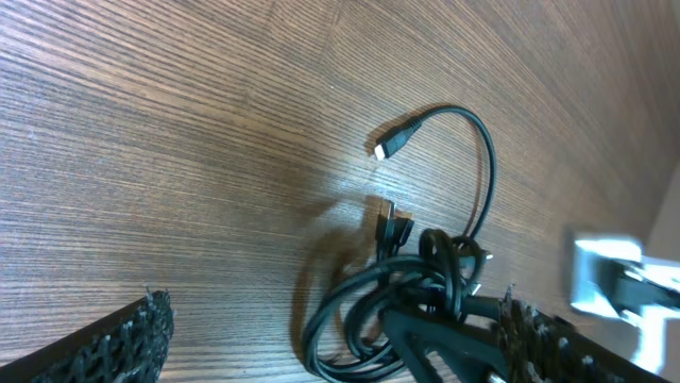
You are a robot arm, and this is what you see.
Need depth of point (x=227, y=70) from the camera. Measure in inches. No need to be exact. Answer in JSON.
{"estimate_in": 7}
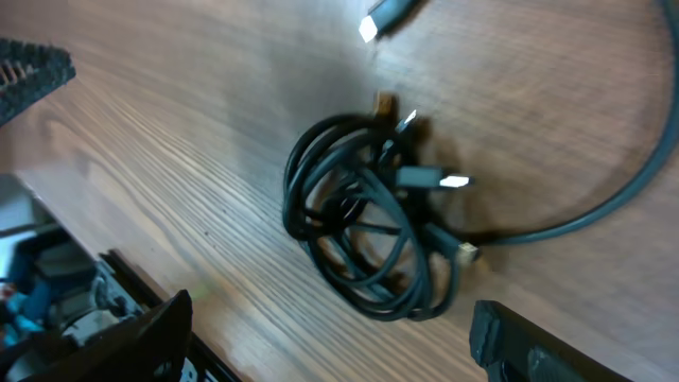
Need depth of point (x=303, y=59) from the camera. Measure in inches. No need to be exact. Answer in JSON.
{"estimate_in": 9}
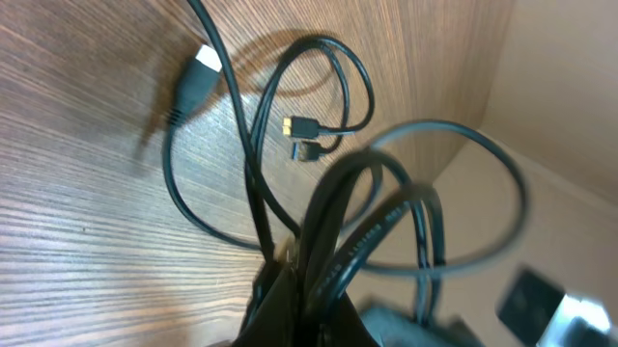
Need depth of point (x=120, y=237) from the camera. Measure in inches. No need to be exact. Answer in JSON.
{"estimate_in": 9}
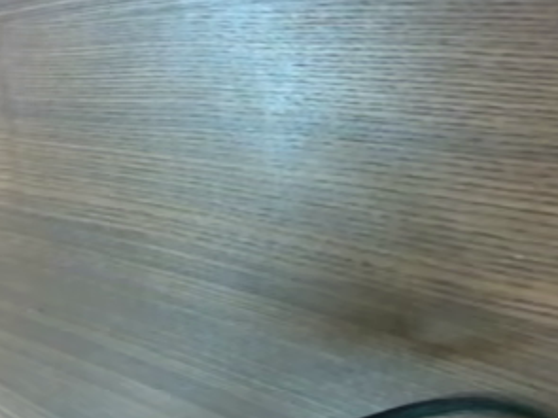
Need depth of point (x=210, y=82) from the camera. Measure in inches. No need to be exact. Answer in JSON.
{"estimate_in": 10}
